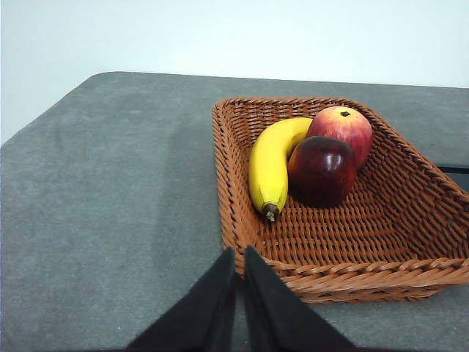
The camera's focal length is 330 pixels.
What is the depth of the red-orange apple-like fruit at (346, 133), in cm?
34.0
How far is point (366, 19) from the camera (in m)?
0.640
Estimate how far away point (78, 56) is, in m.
0.665
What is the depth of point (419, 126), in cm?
52.9
